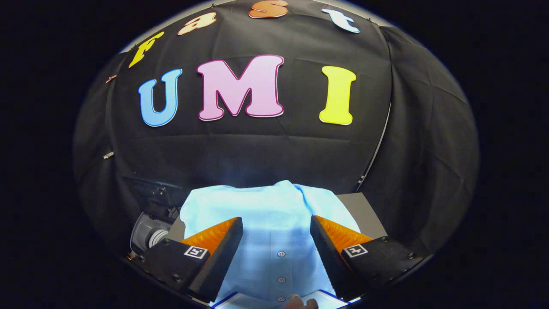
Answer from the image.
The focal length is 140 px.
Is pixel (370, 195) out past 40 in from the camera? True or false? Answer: False
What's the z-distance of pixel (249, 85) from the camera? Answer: Approximately 44.9 cm.
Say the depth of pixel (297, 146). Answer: 58.6 cm from the camera.
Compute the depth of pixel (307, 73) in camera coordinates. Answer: Looks like 43.1 cm.
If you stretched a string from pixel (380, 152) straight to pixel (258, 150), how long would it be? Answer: Best guess: 60.5 cm.
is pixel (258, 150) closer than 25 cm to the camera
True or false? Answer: False
